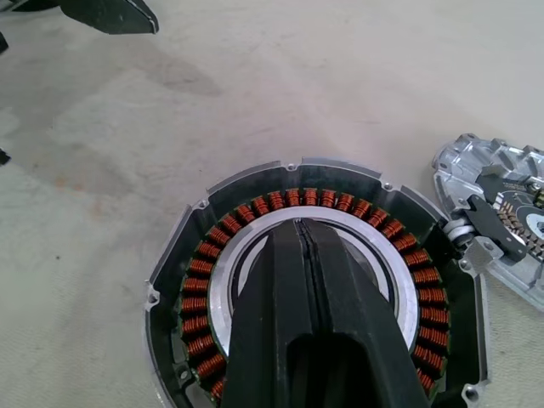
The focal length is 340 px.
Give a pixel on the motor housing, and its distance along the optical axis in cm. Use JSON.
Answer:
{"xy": [201, 281], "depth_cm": 10.5}

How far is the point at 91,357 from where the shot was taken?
0.382ft

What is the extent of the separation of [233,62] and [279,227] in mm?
155

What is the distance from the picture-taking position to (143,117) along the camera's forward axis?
19.2cm

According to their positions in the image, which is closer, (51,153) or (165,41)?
(51,153)

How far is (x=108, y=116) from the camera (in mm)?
195

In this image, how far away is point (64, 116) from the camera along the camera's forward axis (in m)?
0.20

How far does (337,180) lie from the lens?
0.401 feet

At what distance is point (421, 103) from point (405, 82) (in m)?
0.02

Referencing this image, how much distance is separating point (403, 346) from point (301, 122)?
13.9cm

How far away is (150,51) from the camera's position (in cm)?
23.4

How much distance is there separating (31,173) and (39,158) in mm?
11

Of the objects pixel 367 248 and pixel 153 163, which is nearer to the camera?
pixel 367 248

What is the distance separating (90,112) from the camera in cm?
19.8

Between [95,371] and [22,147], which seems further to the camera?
[22,147]

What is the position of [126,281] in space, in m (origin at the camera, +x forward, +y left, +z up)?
(0.133, 0.056, -0.031)

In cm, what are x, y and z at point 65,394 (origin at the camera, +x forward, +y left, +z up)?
(11.0, 6.6, -6.2)

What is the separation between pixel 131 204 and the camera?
0.511 feet
